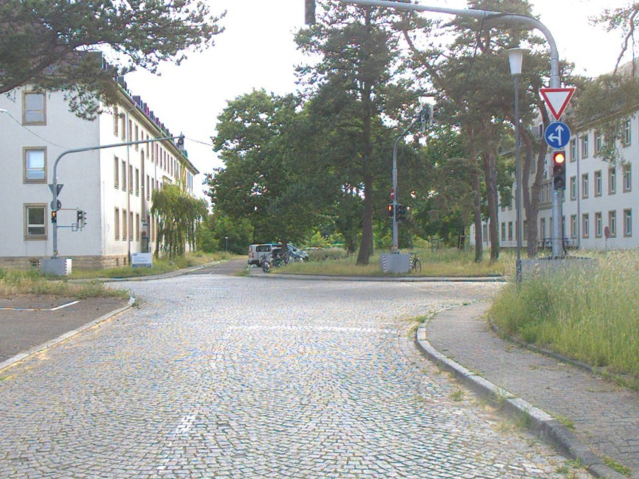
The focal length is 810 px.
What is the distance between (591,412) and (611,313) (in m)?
3.28

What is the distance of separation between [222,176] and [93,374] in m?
51.1

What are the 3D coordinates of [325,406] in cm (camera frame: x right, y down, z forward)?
(6, 155, 794)

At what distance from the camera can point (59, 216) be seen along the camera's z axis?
168 ft

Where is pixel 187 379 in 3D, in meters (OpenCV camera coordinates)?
(-1.58, 1.59, 9.62)

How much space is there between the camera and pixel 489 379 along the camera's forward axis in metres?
9.21

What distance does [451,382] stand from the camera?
379 inches

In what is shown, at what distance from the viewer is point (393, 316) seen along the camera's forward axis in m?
18.5

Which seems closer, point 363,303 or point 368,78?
point 363,303

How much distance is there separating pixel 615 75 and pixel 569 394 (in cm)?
1643

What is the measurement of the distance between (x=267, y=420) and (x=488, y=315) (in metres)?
10.5

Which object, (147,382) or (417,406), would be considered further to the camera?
(147,382)

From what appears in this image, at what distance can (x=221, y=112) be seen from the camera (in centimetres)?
6382

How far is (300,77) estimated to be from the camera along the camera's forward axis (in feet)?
157

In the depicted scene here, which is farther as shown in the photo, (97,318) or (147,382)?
(97,318)

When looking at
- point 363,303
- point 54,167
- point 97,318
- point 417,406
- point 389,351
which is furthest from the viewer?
point 54,167

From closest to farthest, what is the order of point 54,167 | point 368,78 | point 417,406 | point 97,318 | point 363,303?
1. point 417,406
2. point 97,318
3. point 363,303
4. point 368,78
5. point 54,167

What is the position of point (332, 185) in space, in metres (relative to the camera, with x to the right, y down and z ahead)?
(0.69, -2.79, 44.67)

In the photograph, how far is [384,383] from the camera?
9385 millimetres

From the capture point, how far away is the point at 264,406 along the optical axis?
796cm

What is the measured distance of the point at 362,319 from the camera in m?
17.9

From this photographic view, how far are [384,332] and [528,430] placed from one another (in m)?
8.22

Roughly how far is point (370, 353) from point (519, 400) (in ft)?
15.1
